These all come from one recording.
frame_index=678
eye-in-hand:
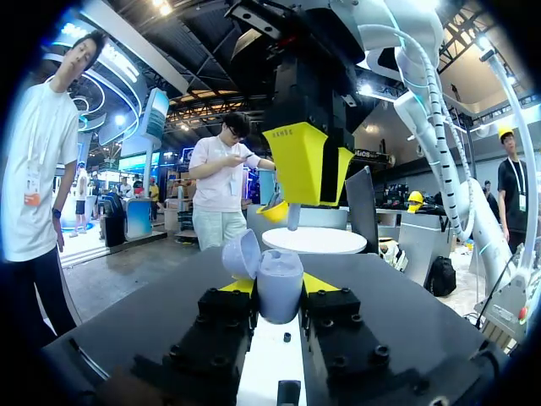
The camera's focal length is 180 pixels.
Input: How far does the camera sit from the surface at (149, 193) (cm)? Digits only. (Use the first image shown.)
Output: 293.6
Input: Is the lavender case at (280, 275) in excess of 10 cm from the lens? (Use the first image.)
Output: no
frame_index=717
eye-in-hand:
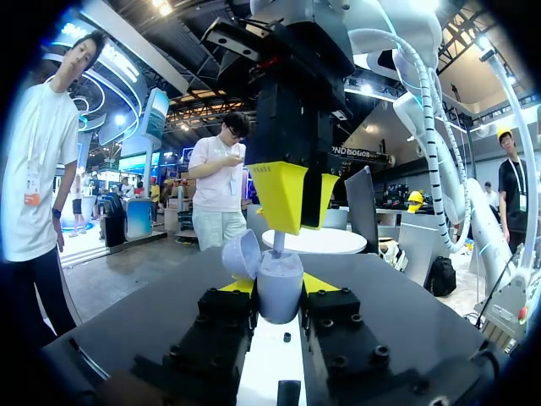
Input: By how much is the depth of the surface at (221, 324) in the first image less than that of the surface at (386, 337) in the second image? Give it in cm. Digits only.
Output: 11.9
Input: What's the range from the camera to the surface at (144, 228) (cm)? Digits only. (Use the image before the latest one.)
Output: 263.5
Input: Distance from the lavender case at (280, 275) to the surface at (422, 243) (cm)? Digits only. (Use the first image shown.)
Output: 204.3
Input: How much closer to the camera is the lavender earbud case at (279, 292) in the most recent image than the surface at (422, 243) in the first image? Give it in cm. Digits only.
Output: 131.8
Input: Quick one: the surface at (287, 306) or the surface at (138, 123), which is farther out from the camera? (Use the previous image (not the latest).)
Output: surface at (138, 123)
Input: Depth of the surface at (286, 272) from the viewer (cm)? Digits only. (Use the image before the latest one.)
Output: 8.9
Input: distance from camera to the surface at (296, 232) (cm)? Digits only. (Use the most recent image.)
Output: 9.2
